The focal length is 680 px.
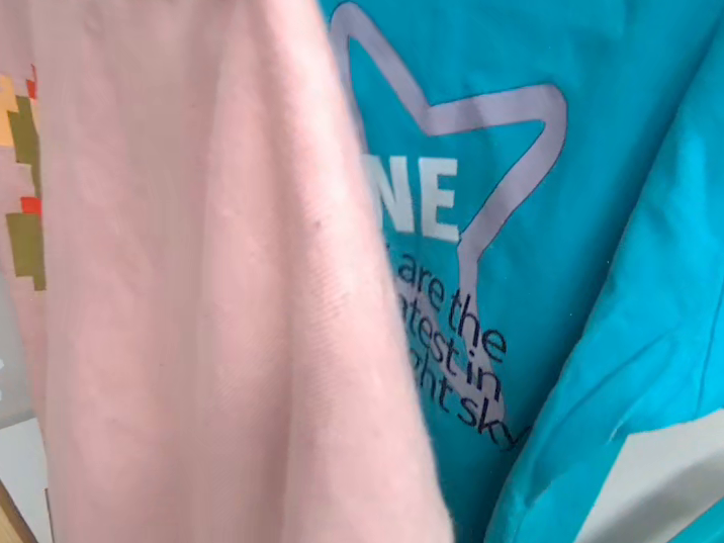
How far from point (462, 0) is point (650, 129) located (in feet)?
0.264

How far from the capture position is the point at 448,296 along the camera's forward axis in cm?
27.7

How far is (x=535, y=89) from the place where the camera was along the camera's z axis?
231 mm

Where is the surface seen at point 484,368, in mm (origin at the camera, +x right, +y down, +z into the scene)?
(50, 37, 268)

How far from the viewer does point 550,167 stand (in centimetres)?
23.2

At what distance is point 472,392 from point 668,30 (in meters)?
0.142

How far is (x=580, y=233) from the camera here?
0.749 feet

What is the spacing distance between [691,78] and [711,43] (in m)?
0.010

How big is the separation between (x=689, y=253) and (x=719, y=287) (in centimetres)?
1.2

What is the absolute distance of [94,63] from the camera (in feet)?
0.476

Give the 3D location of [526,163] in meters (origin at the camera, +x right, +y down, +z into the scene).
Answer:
(0.059, -0.035, 0.240)

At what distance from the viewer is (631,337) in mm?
199

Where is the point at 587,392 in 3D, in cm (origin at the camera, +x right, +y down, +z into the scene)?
(7.2, 3.6, 21.0)

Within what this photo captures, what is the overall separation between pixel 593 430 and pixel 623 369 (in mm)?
22

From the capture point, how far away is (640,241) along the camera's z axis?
0.196m

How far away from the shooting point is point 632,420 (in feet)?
0.661

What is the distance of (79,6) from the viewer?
0.143 m
